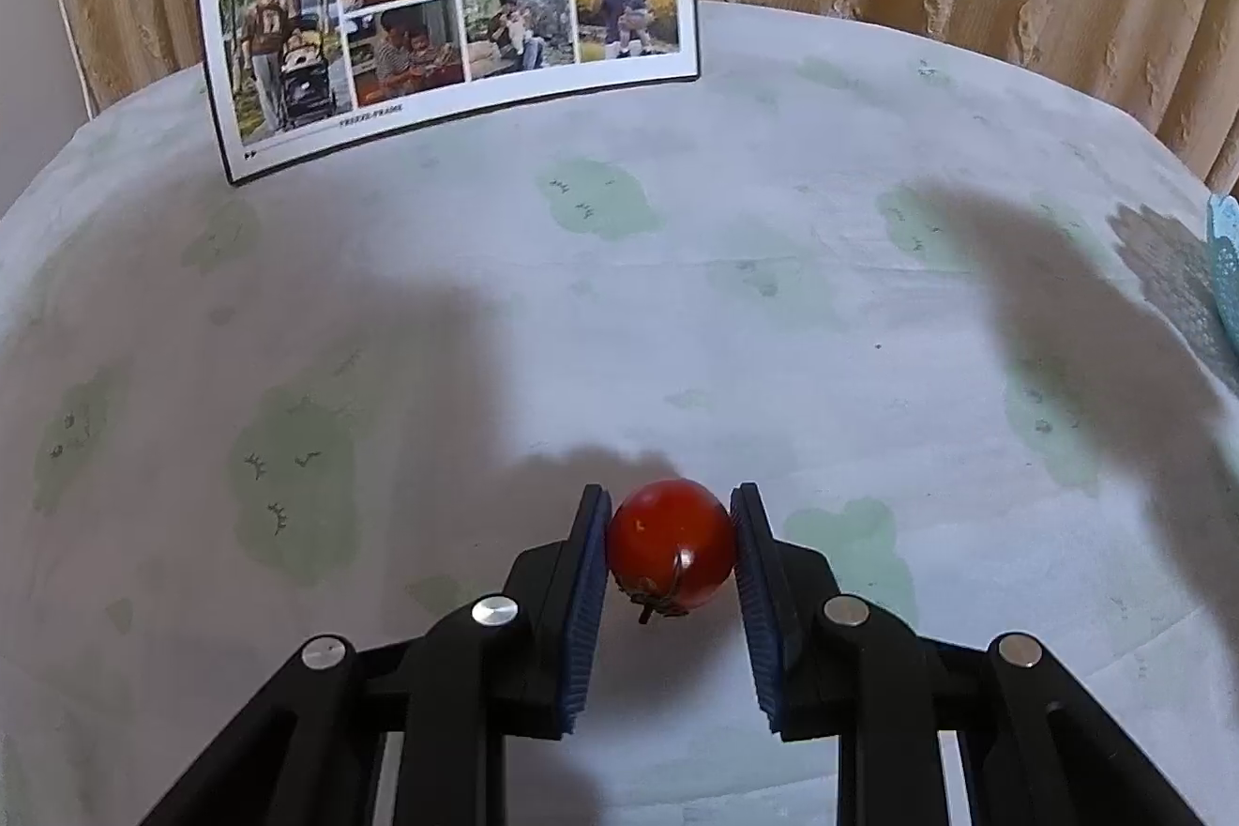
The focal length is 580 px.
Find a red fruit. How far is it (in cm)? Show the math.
Pixel: (668, 532)
Opposite edges: (615, 581), (726, 511)
Size in pixels = √((726 − 615)² + (581 − 511)²) = 131 px
Actual size ≈ 2.5 cm
Distance = focal length × actual size ÷ size in pixels = 580 × 2.5 ÷ 131 = 11.1 cm
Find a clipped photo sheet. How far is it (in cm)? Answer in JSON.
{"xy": [402, 7], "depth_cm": 24.2}
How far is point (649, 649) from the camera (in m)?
0.12
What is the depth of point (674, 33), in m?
0.32
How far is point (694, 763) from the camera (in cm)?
10.6
